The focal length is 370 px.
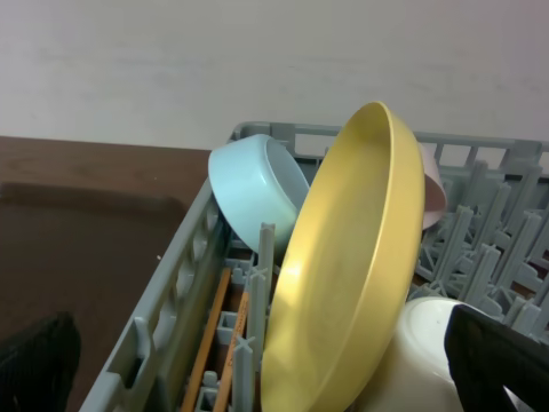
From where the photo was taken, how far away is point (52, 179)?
1.670 ft

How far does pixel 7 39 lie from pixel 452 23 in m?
0.653

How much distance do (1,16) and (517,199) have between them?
0.751 meters

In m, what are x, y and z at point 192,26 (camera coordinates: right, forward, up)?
(-0.117, 0.520, 0.255)

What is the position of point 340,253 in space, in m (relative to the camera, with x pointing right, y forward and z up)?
(0.045, 0.257, -0.032)

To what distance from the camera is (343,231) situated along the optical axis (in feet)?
0.861

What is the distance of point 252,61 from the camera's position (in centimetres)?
53.9

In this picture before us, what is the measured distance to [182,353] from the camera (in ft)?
0.768

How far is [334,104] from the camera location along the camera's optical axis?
563mm

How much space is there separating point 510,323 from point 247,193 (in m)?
0.193

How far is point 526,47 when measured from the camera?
0.513 metres

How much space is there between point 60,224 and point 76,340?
375 mm

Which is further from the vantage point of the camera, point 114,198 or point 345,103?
point 345,103

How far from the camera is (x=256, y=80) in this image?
21.73 inches

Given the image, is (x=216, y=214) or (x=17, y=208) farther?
(x=17, y=208)

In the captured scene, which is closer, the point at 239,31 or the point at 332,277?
the point at 332,277

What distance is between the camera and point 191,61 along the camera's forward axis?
545mm
